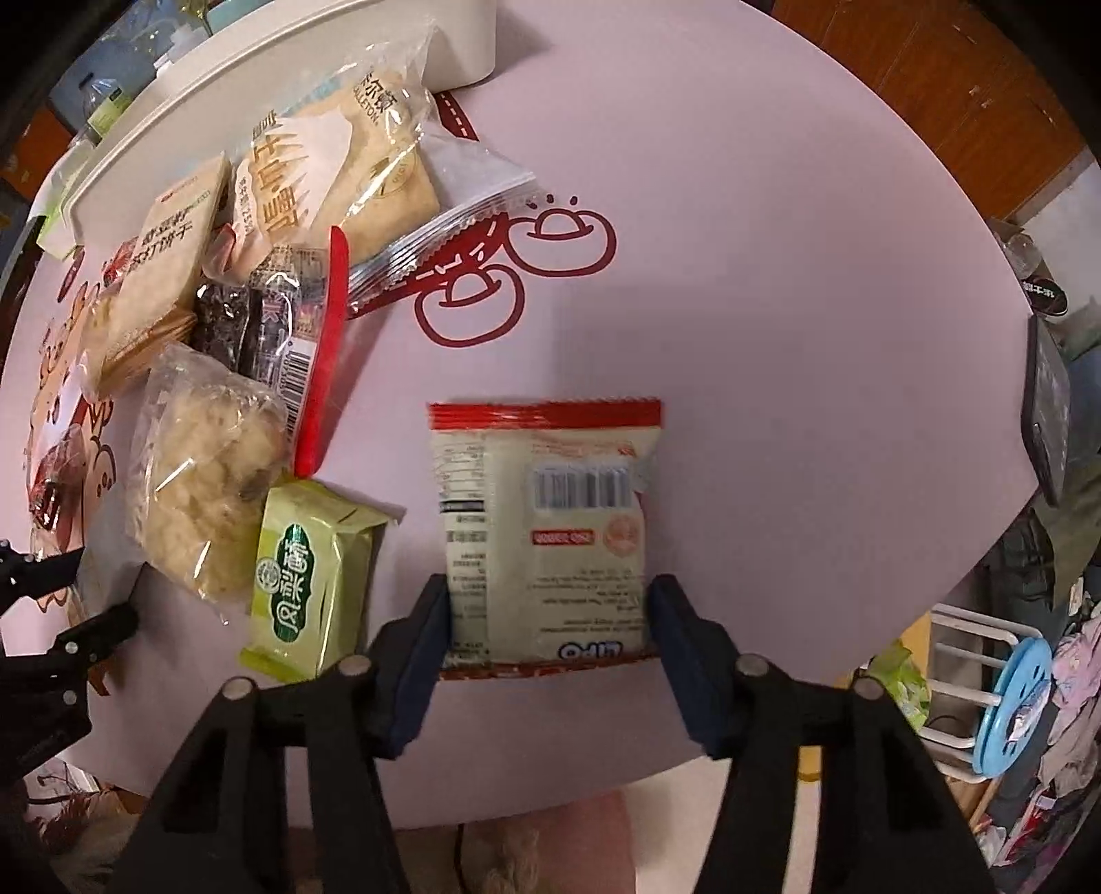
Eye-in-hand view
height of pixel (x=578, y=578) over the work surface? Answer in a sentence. Relative to the work surface, the height of pixel (x=578, y=578) is 2.1 cm.
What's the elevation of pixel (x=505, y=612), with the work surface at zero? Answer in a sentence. Measured up from the work surface, pixel (x=505, y=612) is at 2.0 cm.
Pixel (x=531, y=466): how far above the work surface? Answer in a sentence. Pixel (x=531, y=466) is 1.9 cm above the work surface.
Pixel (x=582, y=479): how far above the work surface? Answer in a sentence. Measured up from the work surface, pixel (x=582, y=479) is at 2.0 cm.
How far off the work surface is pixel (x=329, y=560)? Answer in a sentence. Pixel (x=329, y=560) is 1.6 cm above the work surface.
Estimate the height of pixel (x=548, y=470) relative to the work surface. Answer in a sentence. Measured up from the work surface, pixel (x=548, y=470) is at 1.9 cm.
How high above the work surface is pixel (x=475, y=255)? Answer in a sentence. Pixel (x=475, y=255) is 0.0 cm above the work surface.
